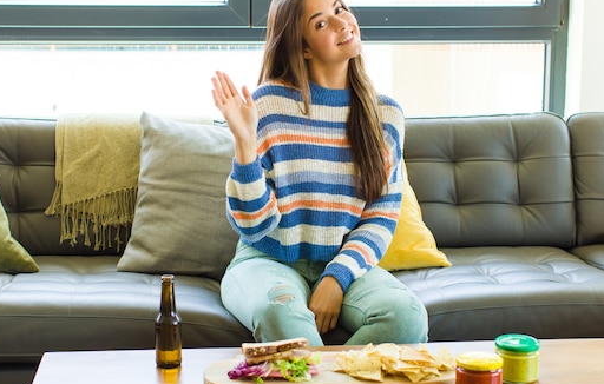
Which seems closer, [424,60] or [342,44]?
[342,44]

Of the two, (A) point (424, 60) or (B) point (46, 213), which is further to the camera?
(A) point (424, 60)

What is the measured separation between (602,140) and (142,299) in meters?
1.60

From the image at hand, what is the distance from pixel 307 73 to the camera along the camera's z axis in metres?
2.40

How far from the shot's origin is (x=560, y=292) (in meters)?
2.31

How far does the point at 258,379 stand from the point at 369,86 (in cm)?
107

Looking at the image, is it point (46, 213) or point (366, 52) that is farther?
point (366, 52)

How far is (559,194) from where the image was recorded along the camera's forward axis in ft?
9.53

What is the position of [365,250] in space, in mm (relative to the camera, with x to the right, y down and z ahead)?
(153, 142, 2250)

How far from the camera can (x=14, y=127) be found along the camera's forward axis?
279 cm

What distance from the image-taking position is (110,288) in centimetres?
232

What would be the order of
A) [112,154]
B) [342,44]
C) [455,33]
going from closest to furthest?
[342,44]
[112,154]
[455,33]

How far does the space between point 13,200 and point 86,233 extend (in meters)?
0.24

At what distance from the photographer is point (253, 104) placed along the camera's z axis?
2064 mm

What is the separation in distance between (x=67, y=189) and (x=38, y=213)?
0.12 meters

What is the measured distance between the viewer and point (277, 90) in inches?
92.9

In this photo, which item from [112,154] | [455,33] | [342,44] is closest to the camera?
[342,44]

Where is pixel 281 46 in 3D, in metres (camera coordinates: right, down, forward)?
(-0.05, -0.38, 2.39)

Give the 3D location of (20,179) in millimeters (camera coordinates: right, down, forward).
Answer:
(-833, -37, 2756)

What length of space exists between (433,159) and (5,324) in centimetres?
141

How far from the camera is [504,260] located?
2.67 m

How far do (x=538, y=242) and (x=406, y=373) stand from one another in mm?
1437

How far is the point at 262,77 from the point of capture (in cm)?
242
